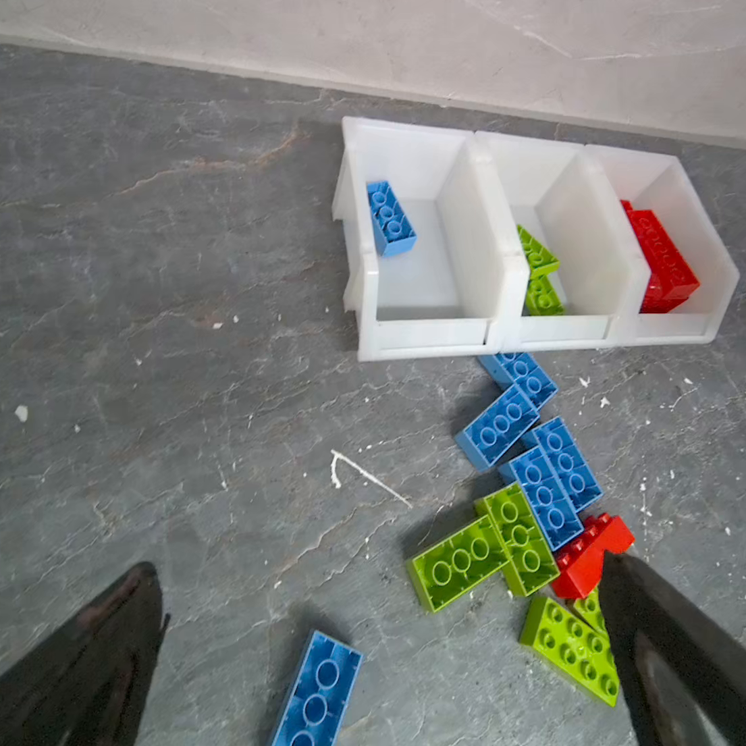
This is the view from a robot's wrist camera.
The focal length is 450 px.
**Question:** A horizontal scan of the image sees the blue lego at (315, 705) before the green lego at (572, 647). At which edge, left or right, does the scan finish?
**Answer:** Right

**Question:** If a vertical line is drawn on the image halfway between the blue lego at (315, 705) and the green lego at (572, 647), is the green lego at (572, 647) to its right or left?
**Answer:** Right

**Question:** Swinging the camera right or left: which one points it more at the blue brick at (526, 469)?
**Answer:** Right

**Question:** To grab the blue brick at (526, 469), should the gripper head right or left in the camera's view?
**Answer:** Right

